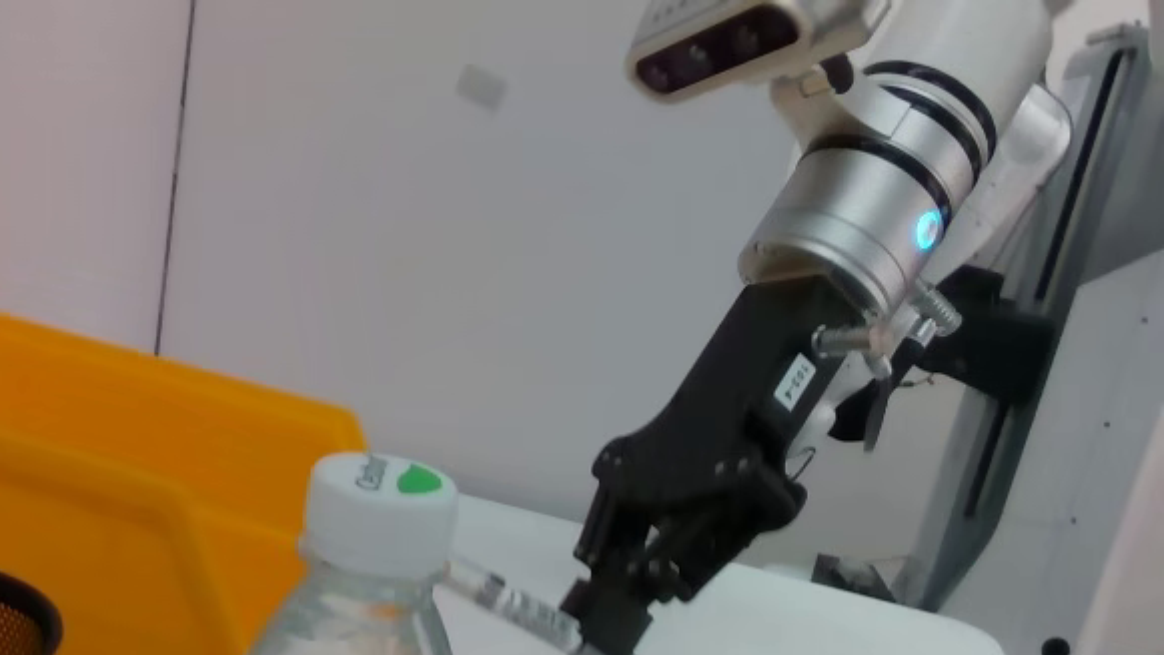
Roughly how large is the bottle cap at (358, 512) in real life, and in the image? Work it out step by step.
True size ~ 3.0 cm
Opposite edges: (307, 505), (454, 526)
Size in pixels = sqrt((454 - 307)**2 + (526 - 505)**2) = 148 px
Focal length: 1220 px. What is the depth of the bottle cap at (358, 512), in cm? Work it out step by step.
Distance from the camera = focal length * true size / size in pixels = 1220 * 3.0 / 148 = 24.7 cm
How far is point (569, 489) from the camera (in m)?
0.863
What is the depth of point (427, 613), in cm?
26.0
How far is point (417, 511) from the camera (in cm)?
24.3
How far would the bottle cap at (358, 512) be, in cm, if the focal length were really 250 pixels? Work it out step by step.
Distance from the camera = focal length * true size / size in pixels = 250 * 3.0 / 148 = 5.1 cm
